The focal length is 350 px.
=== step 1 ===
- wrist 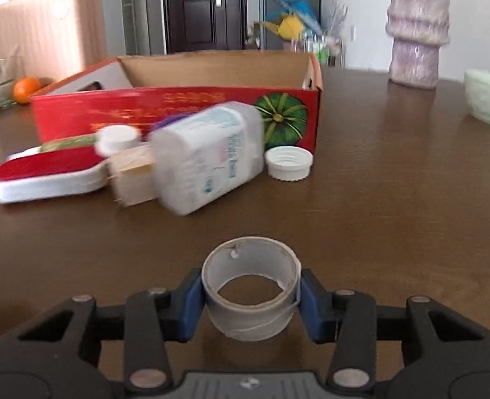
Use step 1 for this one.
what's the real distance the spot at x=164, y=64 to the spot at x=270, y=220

That's roughly 384 mm.

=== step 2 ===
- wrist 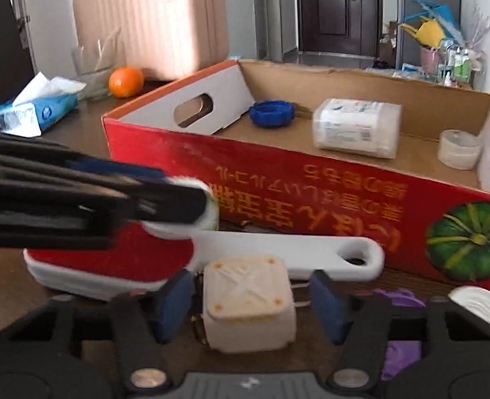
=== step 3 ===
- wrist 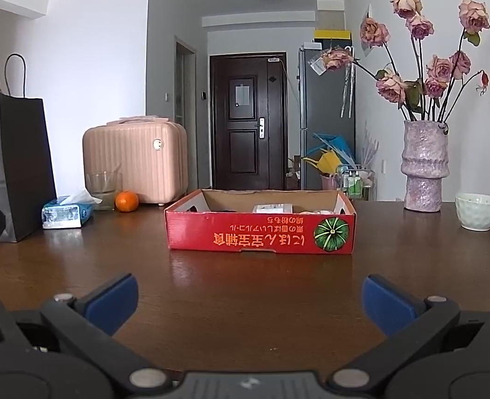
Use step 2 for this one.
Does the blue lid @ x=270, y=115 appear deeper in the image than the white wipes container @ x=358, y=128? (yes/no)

yes

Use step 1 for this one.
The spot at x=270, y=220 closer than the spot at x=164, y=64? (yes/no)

yes

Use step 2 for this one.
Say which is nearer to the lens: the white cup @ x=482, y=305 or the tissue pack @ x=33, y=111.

That's the white cup.

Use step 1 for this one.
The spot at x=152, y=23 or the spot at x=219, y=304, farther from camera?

The more distant is the spot at x=152, y=23.

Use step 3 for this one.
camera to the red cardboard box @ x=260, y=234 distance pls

I'd estimate 570 mm.

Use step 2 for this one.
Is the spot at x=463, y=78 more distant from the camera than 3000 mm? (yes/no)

no

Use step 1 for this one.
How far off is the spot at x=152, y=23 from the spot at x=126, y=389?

Best guess: 4650 mm.

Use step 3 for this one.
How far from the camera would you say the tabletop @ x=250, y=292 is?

439 mm.

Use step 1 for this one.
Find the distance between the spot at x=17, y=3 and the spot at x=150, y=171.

Close to 636 mm.

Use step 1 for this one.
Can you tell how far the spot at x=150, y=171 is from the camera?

264 mm from the camera.

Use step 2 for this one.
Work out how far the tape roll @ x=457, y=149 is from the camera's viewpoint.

Its depth is about 288 mm.

